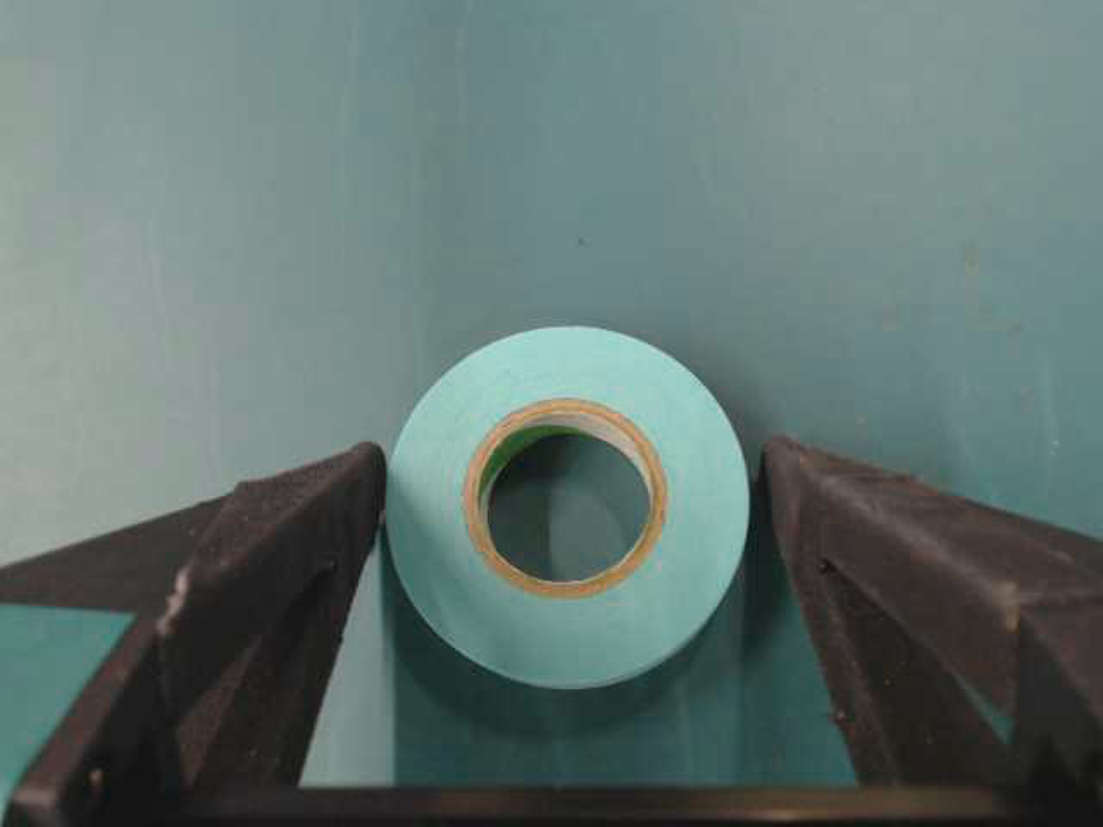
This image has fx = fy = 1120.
What's the minimum gripper opening that fits around the tape at (x=598, y=629)? Tell me briefly.
=> Around 5 cm across.
How far away does the tape at (x=598, y=629) sit from the point where this was shot? Tell me briefly.
=> 16 cm or so.
